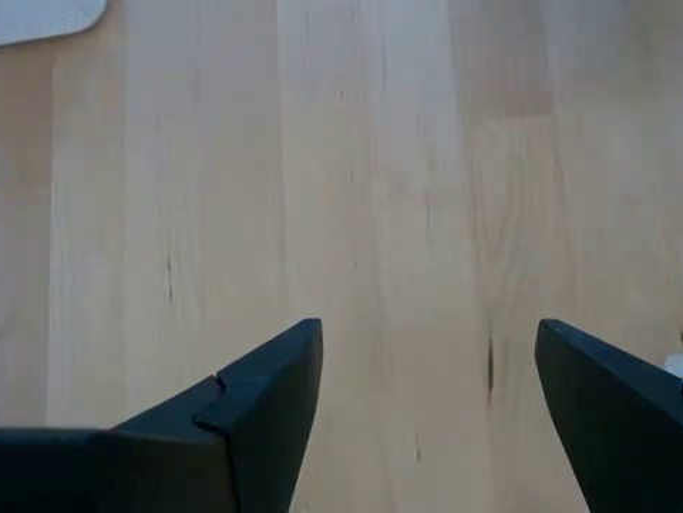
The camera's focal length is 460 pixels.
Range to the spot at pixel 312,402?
9.9 cm
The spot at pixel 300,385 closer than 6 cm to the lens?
No
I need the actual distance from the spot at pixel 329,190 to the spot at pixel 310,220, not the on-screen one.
1.9 cm
